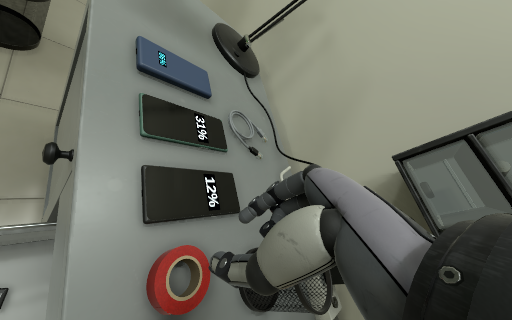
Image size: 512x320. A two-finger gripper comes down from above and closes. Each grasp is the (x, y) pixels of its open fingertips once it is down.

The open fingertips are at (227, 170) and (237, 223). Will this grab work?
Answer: No

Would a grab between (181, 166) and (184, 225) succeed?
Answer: Yes

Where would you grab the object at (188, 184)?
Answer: [[199, 166], [206, 224]]

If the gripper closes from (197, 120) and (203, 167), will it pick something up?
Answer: No

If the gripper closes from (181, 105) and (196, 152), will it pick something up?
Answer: Yes

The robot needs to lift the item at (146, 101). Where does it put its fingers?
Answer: [[184, 105], [191, 152]]

